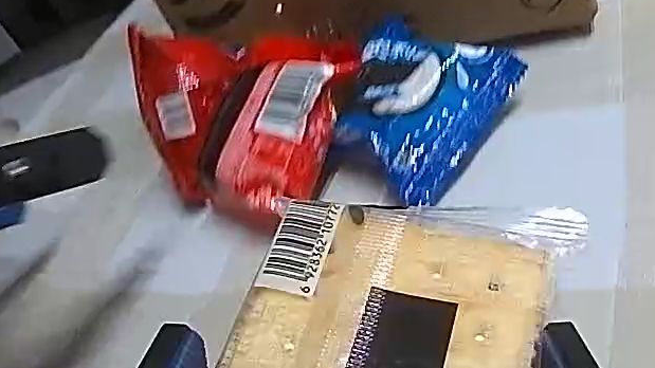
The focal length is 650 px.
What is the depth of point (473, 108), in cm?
22.4
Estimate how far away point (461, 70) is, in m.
0.226
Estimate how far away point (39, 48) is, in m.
2.757
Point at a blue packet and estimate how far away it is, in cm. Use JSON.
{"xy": [428, 100], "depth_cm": 22.4}
